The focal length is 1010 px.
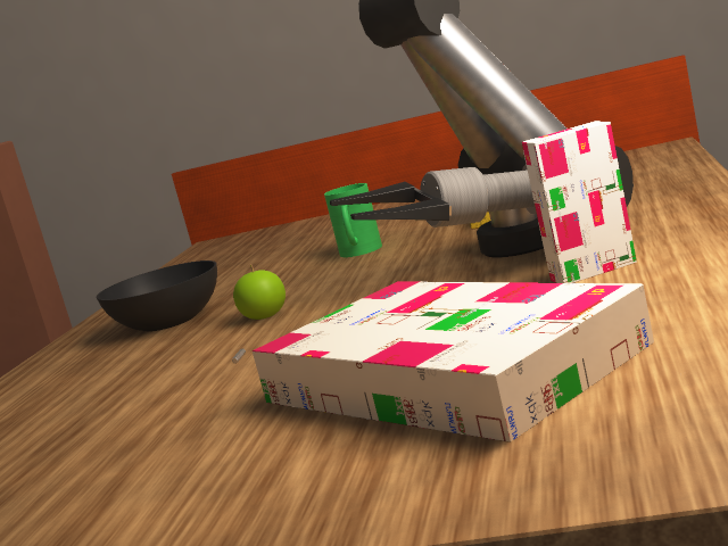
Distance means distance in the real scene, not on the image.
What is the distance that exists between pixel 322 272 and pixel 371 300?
0.46 metres

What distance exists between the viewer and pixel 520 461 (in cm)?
70.4

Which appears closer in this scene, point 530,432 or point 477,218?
point 530,432

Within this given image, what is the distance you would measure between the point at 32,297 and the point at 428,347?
61.17 inches

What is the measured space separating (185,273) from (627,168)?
0.65 metres

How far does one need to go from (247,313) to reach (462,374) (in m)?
0.57

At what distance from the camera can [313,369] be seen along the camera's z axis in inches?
34.97

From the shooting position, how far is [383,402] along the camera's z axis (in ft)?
2.73

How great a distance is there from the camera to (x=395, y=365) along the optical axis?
31.68 inches

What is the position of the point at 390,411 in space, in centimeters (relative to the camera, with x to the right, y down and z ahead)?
(2.2, 11.4, 82.8)

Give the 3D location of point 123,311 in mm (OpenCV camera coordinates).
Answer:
(-318, 50, 1332)

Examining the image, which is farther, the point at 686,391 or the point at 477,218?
the point at 477,218

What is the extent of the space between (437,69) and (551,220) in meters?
0.24

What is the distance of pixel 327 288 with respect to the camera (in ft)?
4.50

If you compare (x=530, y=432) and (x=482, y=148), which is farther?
(x=482, y=148)

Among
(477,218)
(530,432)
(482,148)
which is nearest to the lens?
(530,432)

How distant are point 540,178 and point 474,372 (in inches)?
15.50

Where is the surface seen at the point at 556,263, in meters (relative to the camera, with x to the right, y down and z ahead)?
(0.211, -0.011, 1.103)

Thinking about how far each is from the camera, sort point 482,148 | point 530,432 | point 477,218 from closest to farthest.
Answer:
point 530,432, point 477,218, point 482,148

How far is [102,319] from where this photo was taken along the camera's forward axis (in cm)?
154.3

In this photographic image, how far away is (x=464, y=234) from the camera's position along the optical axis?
149.3 cm

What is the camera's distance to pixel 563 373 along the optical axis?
0.78 meters

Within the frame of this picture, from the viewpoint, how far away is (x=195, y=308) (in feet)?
4.47
